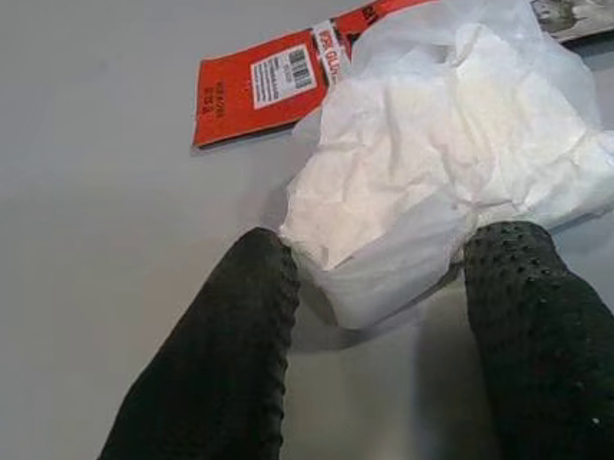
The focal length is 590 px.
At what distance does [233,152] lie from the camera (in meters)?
0.152

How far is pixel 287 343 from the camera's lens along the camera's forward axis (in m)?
0.090

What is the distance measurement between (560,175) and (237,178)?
74 millimetres

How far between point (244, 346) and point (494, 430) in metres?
0.040

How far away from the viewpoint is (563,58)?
11.4 cm

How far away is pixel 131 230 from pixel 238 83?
2.31 inches

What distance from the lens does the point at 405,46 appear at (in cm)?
11.4

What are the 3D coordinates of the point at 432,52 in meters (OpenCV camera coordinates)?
(0.025, -0.035, 0.113)

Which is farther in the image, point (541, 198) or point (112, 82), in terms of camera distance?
point (112, 82)

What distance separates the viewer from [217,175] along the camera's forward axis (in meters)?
0.146

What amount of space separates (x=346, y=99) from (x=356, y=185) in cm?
1.9

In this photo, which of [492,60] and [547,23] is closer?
[492,60]

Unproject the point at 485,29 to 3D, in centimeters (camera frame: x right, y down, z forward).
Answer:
(3.5, -3.9, 11.1)

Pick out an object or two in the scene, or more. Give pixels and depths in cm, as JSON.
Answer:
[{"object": "crumpled white tissue", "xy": [459, 161], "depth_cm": 10.3}]

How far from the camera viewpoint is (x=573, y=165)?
4.17 inches

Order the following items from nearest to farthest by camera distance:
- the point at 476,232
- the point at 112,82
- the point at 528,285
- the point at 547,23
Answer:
the point at 528,285 → the point at 476,232 → the point at 547,23 → the point at 112,82

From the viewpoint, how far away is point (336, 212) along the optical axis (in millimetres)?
104

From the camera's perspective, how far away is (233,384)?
0.222 feet
